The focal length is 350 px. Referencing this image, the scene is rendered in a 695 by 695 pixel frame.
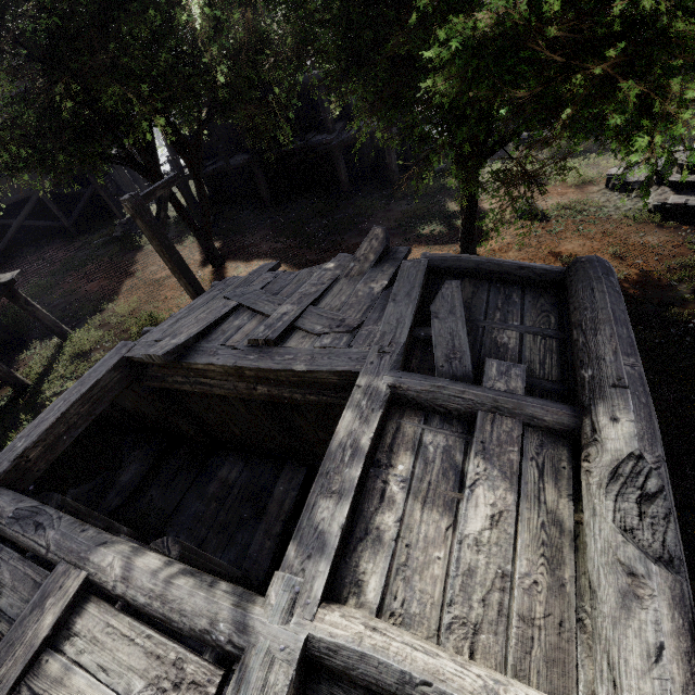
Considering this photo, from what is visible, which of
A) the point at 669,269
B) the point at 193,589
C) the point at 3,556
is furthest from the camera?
the point at 669,269

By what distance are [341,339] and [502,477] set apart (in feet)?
7.53

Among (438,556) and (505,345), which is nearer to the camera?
(438,556)

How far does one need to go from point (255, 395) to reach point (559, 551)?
3.81 meters

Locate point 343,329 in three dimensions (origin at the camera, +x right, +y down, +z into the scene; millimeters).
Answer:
(-49, -229, 4438)

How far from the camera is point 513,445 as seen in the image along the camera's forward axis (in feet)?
10.1

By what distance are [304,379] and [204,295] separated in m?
3.86

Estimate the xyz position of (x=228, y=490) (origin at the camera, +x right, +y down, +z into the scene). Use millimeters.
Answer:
(-2370, 2846, 6926)

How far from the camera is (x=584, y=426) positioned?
2.99 m

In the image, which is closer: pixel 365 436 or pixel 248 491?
pixel 365 436

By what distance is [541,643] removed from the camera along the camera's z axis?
2.29 meters

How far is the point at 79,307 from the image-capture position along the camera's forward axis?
15.1 metres

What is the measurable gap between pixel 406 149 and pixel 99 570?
1916 cm

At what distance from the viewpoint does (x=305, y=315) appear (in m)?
5.02

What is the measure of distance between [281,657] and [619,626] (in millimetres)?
2076

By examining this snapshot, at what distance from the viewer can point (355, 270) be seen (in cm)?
604

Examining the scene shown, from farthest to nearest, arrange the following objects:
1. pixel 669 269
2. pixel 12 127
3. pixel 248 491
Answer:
pixel 12 127
pixel 669 269
pixel 248 491

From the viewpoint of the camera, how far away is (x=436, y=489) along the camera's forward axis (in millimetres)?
3027

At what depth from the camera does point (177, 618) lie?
263cm

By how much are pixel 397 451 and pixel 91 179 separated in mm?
21663

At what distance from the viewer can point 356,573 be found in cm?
265

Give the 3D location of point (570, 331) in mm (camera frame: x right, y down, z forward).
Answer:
(2458, -173, 3828)

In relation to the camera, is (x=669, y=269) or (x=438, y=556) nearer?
(x=438, y=556)
